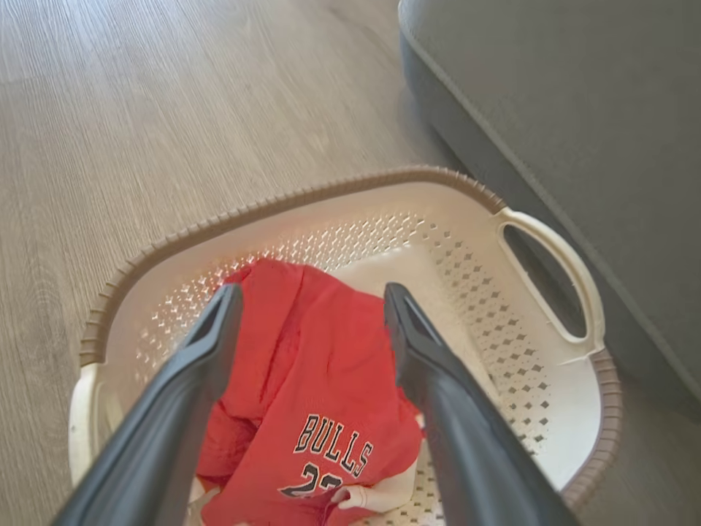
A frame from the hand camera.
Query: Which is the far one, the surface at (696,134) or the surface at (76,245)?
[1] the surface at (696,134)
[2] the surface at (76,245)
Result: [2]
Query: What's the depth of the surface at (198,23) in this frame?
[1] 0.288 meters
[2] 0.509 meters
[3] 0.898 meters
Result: [2]
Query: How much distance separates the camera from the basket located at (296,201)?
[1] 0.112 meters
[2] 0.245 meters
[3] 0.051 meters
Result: [2]
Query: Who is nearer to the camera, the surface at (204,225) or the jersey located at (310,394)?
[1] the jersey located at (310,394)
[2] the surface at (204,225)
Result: [2]
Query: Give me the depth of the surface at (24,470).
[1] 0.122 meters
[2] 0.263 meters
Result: [2]
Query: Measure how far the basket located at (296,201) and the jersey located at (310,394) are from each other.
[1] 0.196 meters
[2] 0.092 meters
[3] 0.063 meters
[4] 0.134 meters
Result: [4]
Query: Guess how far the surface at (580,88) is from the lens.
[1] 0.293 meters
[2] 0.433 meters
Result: [1]
